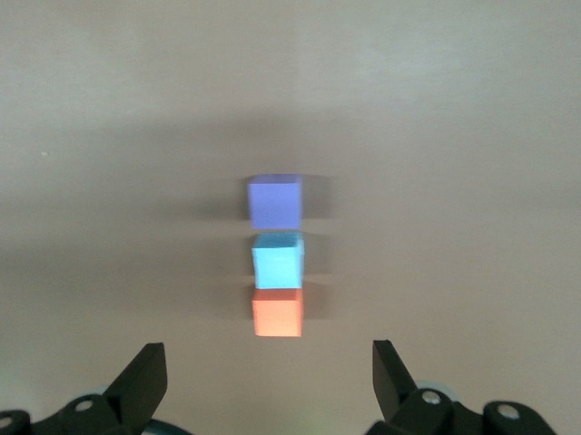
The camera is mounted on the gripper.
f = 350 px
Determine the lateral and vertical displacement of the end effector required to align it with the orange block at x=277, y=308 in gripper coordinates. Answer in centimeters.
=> You'd move 0.8 centimeters left and 10.5 centimeters down.
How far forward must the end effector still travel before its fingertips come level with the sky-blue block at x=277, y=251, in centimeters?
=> About 30.9 centimeters, forward only.
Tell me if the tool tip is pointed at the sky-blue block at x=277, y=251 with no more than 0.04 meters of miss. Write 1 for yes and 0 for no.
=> 1
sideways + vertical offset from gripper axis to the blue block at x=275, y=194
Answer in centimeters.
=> Shift 0.8 centimeters left and 5.8 centimeters up.
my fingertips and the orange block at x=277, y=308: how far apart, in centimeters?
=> Around 33.9 centimeters, I'd say.
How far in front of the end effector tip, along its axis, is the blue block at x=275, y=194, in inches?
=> Approximately 11.2 inches.
